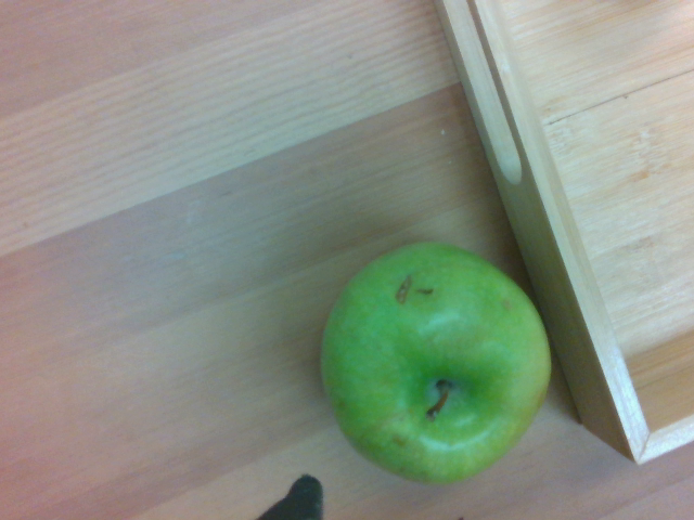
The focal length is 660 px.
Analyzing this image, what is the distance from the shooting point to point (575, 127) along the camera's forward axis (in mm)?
246

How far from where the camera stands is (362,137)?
0.240 meters

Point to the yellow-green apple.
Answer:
(436, 361)

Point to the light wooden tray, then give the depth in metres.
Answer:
[575,163], 0.246 metres

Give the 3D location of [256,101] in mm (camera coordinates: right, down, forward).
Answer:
(-33, -55, 236)

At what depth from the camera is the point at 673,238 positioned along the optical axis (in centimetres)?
25.0

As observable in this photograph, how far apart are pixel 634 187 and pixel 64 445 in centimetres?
22.6

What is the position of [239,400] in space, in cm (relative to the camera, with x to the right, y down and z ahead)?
(-3.9, 5.3, 23.7)

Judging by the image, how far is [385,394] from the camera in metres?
0.180

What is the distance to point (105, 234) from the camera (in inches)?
9.11

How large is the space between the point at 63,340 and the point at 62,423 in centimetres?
2.9

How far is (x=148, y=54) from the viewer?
0.232 m

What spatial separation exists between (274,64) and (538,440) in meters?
0.170

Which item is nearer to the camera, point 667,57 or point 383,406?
point 383,406

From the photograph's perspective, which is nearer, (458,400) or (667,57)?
(458,400)

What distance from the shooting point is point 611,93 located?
0.810ft

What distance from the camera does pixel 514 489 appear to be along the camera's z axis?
0.813 ft

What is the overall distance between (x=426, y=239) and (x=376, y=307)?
6.5cm
